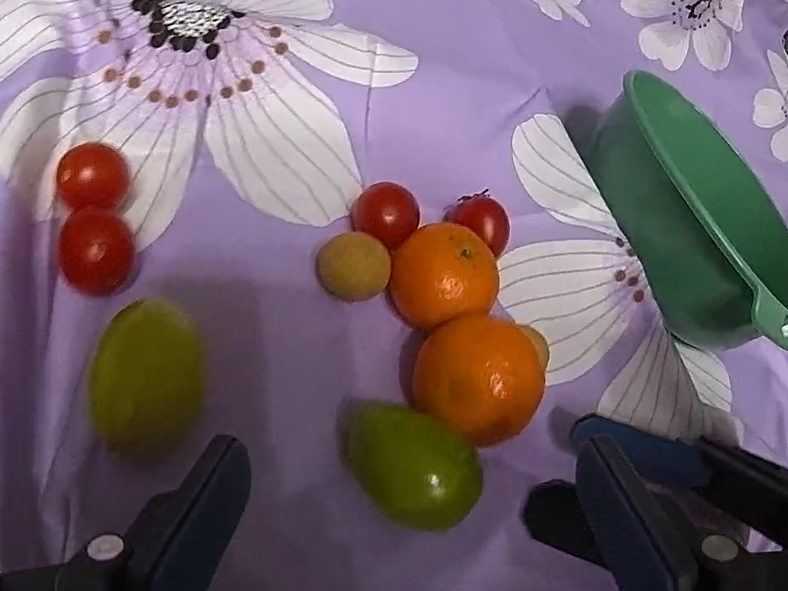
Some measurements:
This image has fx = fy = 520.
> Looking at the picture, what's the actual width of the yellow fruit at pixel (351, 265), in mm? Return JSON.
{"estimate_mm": 27}
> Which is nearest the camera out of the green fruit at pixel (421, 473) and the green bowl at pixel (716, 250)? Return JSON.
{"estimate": "green fruit"}
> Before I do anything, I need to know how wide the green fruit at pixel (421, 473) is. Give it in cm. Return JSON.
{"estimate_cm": 4}
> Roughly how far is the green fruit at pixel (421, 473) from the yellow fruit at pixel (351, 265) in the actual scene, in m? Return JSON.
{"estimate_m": 0.08}
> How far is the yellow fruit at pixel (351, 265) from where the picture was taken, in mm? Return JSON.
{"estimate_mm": 181}
